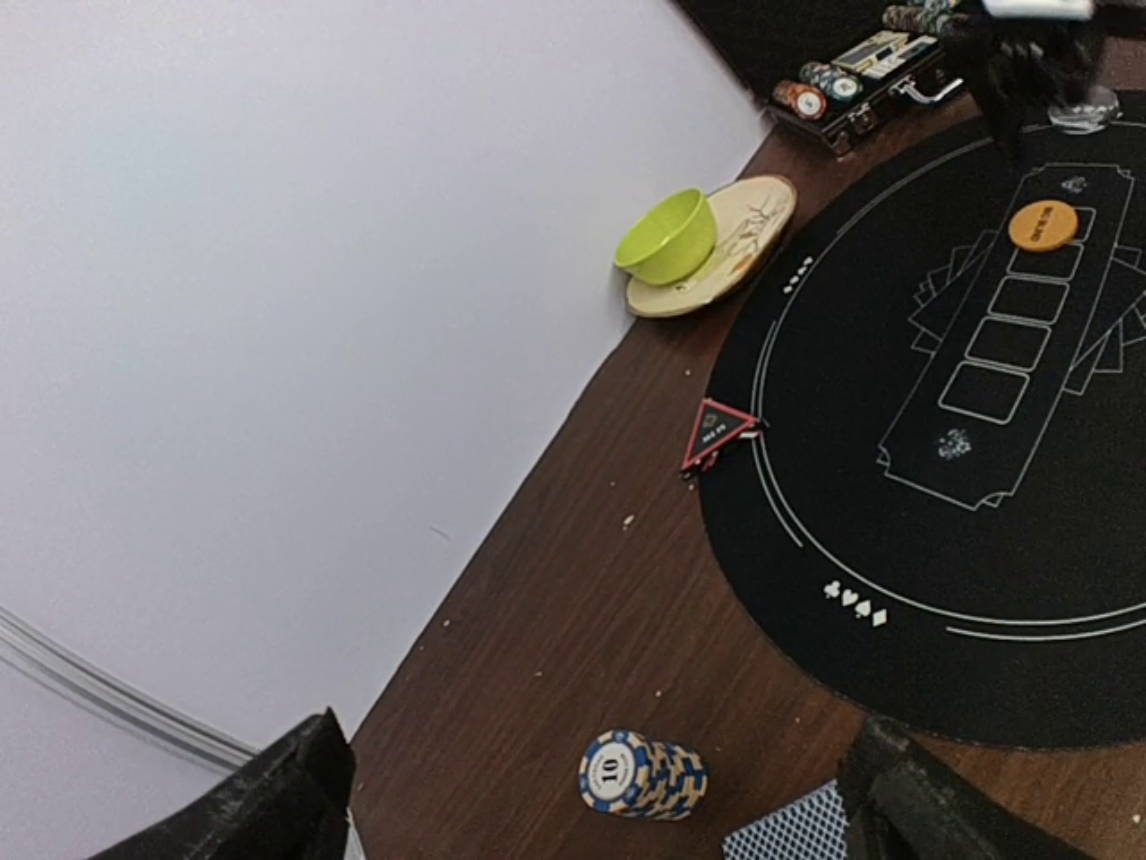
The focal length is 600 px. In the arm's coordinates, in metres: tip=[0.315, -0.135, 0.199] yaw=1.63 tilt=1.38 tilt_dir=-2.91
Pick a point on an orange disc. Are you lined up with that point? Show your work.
Orange disc: at (1044, 224)
Where the gripper would land if it went straight down: (909, 852)
Offset right in the image: about 0.229 m
Offset up in the image: about 0.277 m
Image right, in the arm's axes = (cos(yaw), sin(yaw)) = (cos(1.63), sin(1.63)) = (-0.059, 0.998)
Image up, in the arm's axes = (-sin(yaw), cos(yaw)) = (-0.998, -0.059)
Move = offset right * image right + offset up * image up = 0.229 * (-0.059, 0.998) + 0.277 * (-0.998, -0.059) = (-0.290, 0.212) m
Target = tip + move = (0.315, -0.135) + (-0.290, 0.212) = (0.025, 0.077) m
Distance to move = sqrt((-0.290)^2 + 0.212^2) = 0.359 m
Lined up (within 0.02 m)? 0.359 >= 0.02, so no
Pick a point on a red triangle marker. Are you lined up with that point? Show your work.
Red triangle marker: at (722, 425)
Where the gripper would land if it went straight down: (909, 852)
Offset right in the image: about -0.032 m
Offset up in the image: about 0.285 m
Image right, in the arm's axes = (cos(yaw), sin(yaw)) = (cos(1.63), sin(1.63)) = (-0.059, 0.998)
Image up, in the arm's axes = (-sin(yaw), cos(yaw)) = (-0.998, -0.059)
Move = offset right * image right + offset up * image up = -0.032 * (-0.059, 0.998) + 0.285 * (-0.998, -0.059) = (-0.283, -0.049) m
Target = tip + move = (0.315, -0.135) + (-0.283, -0.049) = (0.032, -0.184) m
Distance to move = sqrt((-0.283)^2 + (-0.049)^2) = 0.287 m
Lined up (within 0.02 m)? 0.287 >= 0.02, so no
